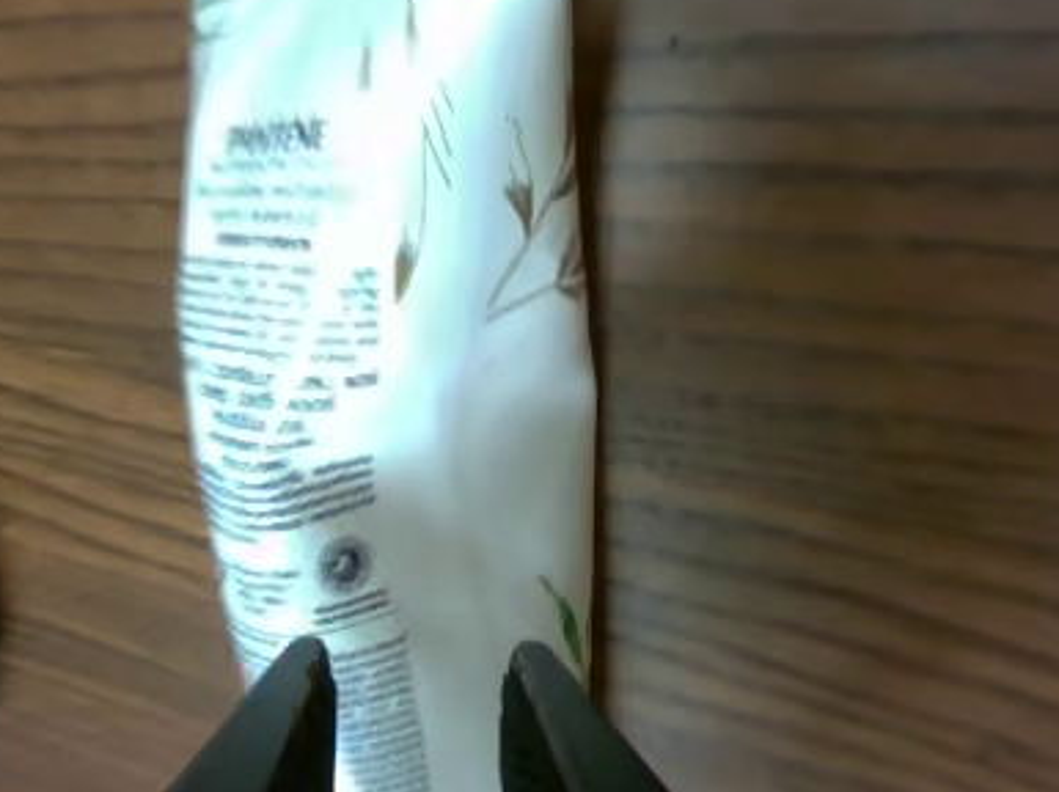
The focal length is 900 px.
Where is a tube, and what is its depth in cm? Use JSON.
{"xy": [380, 287], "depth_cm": 11.6}
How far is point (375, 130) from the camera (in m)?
0.111
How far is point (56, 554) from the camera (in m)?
0.206
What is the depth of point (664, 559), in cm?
15.7
